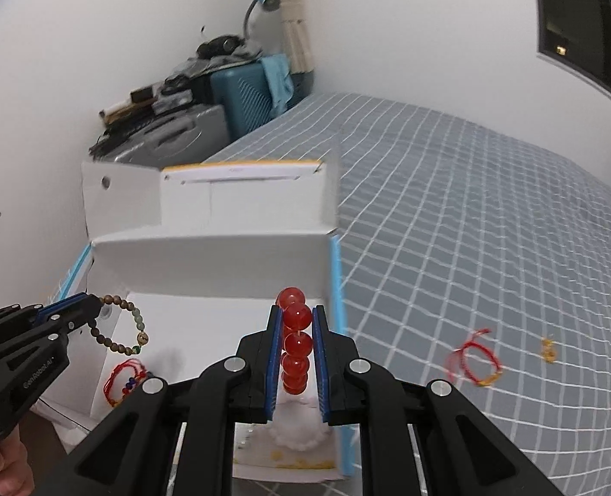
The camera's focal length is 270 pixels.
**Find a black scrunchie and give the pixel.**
No black scrunchie in view.

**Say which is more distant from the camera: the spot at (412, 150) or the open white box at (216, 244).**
The spot at (412, 150).

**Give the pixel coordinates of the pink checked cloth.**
Not in view.

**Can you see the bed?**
Yes.

